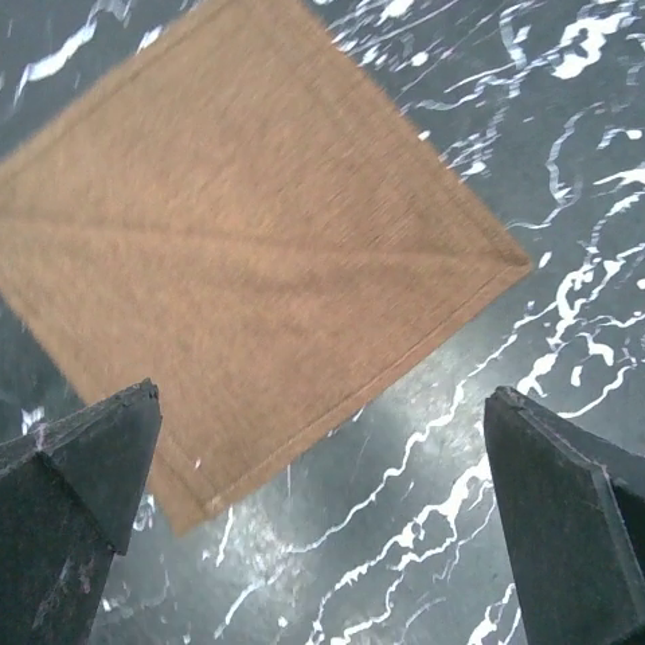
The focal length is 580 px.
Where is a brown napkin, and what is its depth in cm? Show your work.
Position in the image: (230, 241)
Edge pixels: (64, 373), (398, 113)
Size in the image = √((398 − 64)² + (373 − 113)²) = 423 px
Physical size ≈ 24.7 cm
Depth = focal length × physical size / size in the image = 580 × 24.7 / 423 = 33.9 cm
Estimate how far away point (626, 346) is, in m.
0.33
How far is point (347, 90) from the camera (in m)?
0.35
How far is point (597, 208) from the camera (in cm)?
34.1
